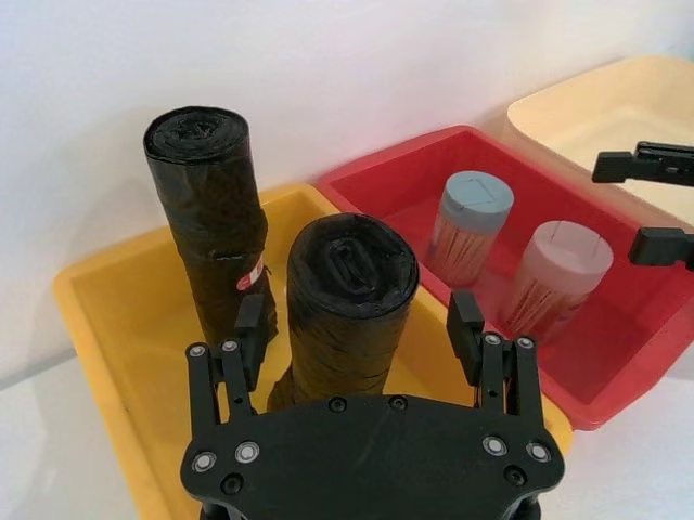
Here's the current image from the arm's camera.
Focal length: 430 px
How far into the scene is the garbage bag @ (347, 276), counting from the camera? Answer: 14 centimetres
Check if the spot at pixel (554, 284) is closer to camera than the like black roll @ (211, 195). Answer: nope
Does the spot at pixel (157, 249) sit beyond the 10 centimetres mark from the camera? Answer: yep
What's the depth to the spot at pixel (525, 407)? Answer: 13 centimetres
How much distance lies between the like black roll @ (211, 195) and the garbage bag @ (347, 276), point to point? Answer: 8 centimetres
